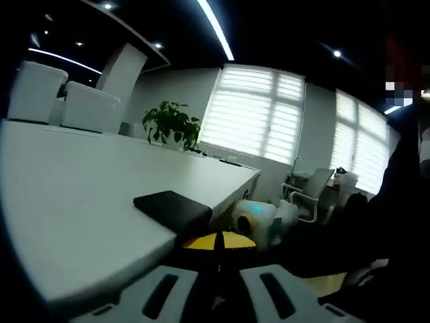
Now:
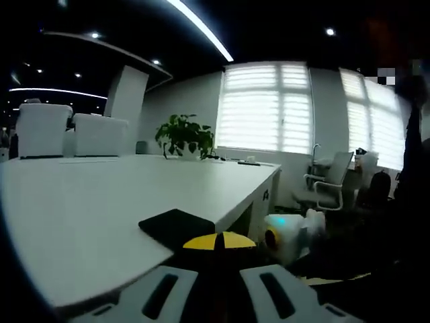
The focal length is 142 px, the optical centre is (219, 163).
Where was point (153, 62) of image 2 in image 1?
[155, 45]
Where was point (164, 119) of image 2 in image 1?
[154, 104]
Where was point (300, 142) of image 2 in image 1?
[283, 151]
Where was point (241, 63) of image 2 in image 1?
[241, 64]
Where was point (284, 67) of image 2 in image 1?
[281, 77]
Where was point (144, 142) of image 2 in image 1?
[128, 124]
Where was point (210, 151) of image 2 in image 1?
[193, 144]
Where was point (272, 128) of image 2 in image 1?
[257, 133]
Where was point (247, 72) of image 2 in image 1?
[245, 74]
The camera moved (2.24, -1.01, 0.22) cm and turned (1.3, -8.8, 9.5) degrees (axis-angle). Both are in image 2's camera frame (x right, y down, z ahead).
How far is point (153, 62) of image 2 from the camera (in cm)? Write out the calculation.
Match in image 1: (155, 45)
Lens distortion: too large to triangulate
Depth ≈ 232.4 cm
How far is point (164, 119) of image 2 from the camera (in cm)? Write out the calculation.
Match in image 1: (154, 104)
Lens distortion: too large to triangulate
Depth ≈ 328.3 cm
